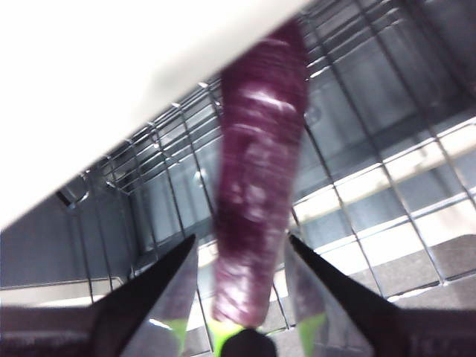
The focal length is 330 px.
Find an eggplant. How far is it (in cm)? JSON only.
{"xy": [261, 186], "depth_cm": 13.4}
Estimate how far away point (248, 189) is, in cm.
13.5
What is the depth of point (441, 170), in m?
0.173
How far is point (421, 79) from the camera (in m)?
0.190
